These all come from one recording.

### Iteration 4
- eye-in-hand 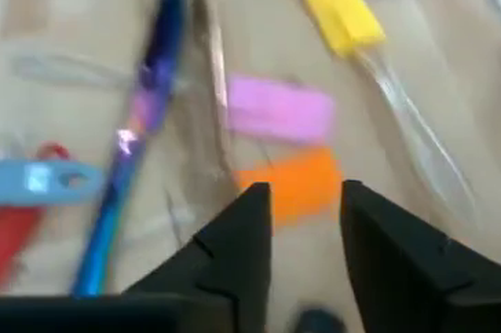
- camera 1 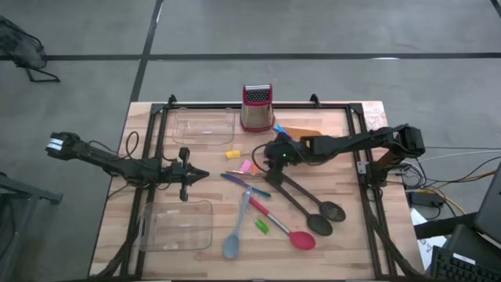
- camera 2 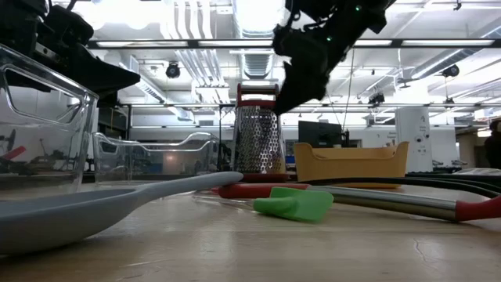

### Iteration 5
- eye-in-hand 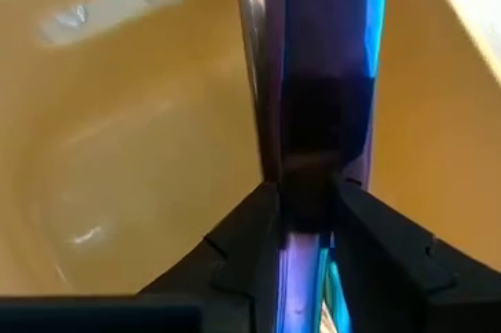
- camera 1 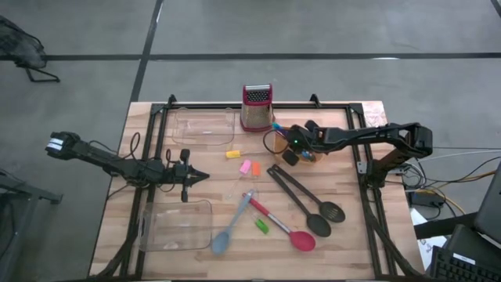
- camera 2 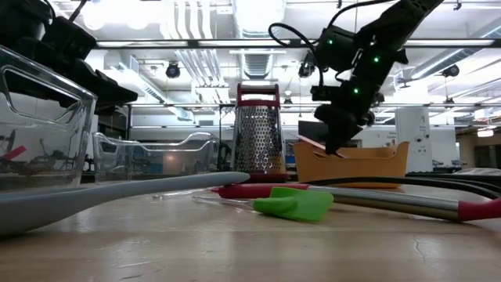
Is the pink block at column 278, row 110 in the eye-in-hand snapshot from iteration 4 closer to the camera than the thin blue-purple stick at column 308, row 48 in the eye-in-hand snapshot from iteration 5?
nope
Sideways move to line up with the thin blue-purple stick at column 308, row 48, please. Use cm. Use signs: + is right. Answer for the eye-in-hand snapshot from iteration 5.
-0.3
